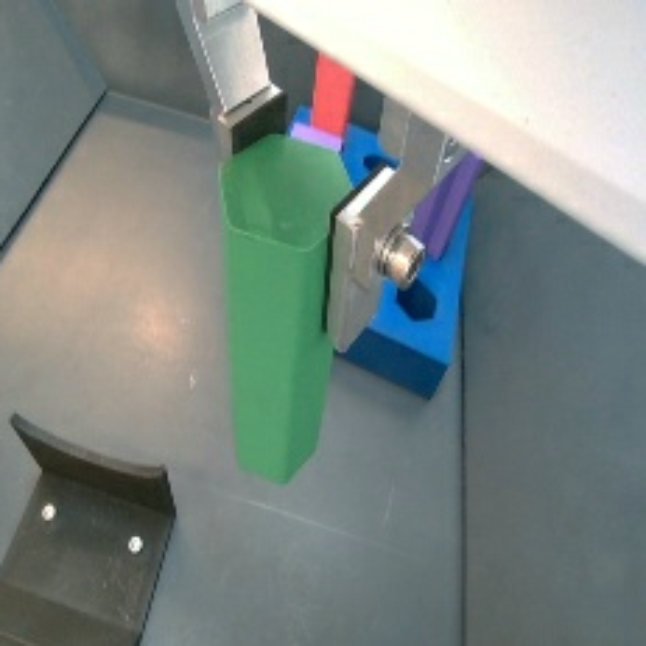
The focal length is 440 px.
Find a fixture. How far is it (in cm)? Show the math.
Position in the image: (71, 546)
Endpoints: (15, 535), (157, 576)
Apparent size = sqrt((157 - 15)^2 + (576 - 535)^2) = 148 px
True size: about 11.8 cm
Distance from the camera = focal length * true size / apparent size = 440 * 11.8 / 148 = 35.1 cm
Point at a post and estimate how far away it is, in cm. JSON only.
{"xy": [281, 364], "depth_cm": 13.7}
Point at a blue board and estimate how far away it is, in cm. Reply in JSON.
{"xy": [406, 350], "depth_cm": 41.7}
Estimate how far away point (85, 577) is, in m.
0.340
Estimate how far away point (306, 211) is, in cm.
11.8
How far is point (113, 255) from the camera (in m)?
0.490
